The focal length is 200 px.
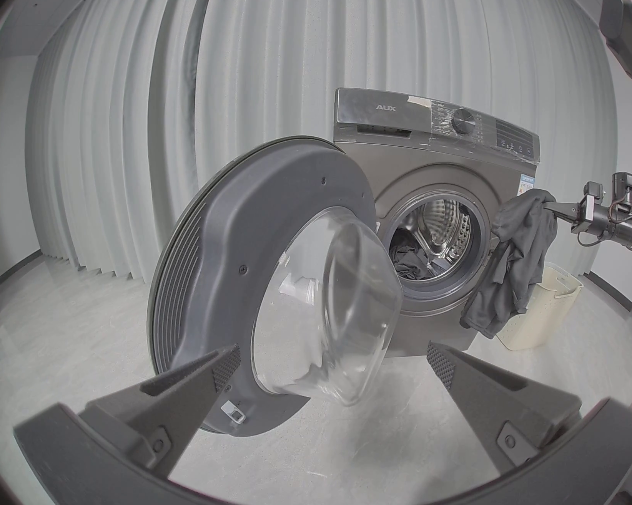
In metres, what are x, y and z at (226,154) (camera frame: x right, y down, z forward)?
(-0.437, -0.468, 0.860)

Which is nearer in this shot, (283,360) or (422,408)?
(283,360)

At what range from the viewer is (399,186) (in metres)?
0.43

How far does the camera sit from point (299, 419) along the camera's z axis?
492 millimetres

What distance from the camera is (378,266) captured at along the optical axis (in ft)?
0.98

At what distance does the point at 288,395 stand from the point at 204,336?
195mm

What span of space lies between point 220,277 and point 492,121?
2.055 feet

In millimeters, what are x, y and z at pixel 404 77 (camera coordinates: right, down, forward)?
(392, -795, 660)

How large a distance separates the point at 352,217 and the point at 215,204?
202 millimetres

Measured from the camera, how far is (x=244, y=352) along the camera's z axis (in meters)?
0.17

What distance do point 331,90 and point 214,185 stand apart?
876 millimetres

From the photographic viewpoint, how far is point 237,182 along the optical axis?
14.2 centimetres

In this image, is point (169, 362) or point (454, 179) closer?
point (169, 362)

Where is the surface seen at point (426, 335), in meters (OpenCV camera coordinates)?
(0.386, 0.299, 0.612)

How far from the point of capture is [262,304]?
0.18 meters

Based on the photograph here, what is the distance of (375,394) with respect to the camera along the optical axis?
55.8 centimetres

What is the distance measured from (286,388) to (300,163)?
237mm

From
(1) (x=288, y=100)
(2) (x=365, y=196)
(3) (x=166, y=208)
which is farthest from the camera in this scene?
(3) (x=166, y=208)

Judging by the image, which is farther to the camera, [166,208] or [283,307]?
[166,208]

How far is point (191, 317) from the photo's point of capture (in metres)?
0.13

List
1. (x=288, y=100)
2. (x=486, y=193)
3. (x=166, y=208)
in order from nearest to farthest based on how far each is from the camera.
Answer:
(x=486, y=193), (x=288, y=100), (x=166, y=208)

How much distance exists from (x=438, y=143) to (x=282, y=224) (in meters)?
0.42

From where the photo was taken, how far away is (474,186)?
40.1 centimetres
